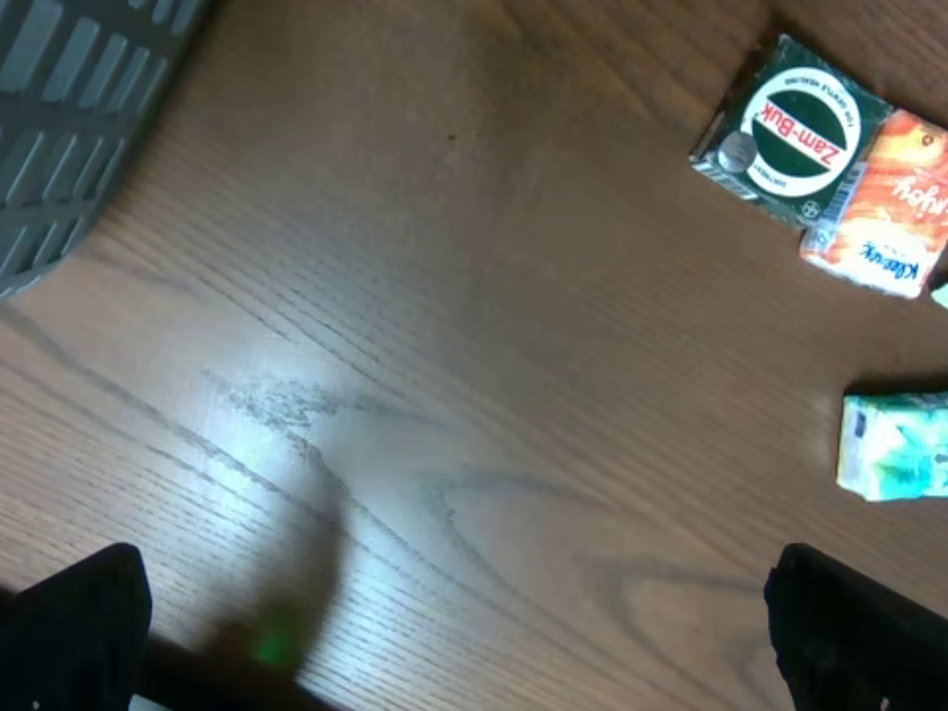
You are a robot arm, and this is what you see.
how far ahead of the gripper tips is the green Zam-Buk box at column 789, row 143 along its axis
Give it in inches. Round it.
9
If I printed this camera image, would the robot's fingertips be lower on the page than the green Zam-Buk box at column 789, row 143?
yes
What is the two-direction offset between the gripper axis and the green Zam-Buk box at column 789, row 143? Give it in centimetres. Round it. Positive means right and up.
15, 3
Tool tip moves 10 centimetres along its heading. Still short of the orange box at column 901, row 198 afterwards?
yes
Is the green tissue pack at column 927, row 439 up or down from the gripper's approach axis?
down
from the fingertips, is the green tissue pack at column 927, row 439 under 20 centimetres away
no
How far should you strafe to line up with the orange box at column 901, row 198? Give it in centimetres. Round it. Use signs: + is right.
20
